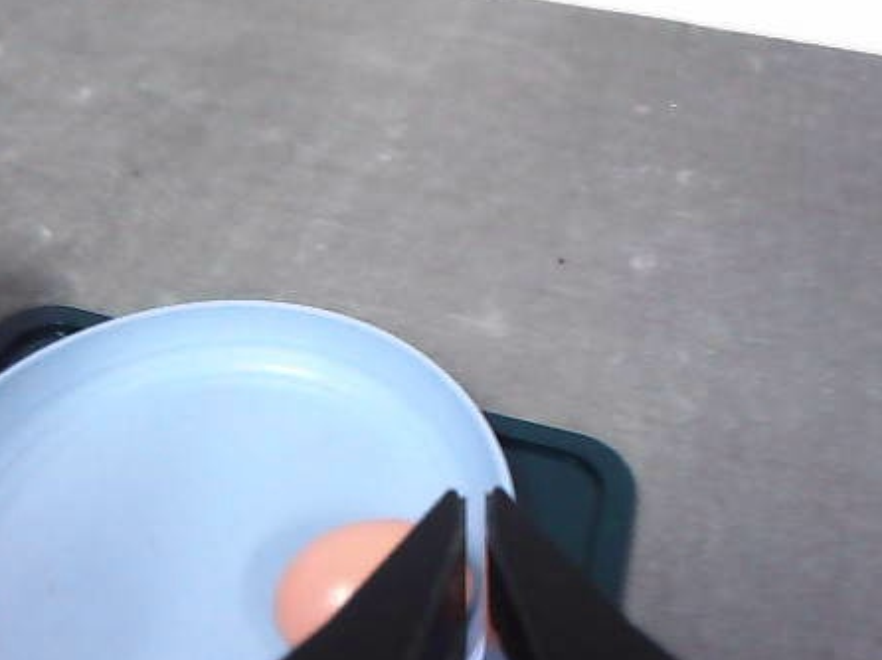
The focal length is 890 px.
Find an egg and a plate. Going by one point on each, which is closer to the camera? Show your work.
Egg: pixel (329, 570), depth: about 25.9 cm
Plate: pixel (80, 550), depth: about 29.8 cm
Depths: 25.9 < 29.8
Closer: egg
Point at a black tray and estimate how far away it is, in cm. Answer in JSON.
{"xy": [576, 487], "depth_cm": 33.7}
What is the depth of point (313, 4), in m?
0.625
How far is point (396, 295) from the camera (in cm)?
41.4
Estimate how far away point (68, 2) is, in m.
0.600
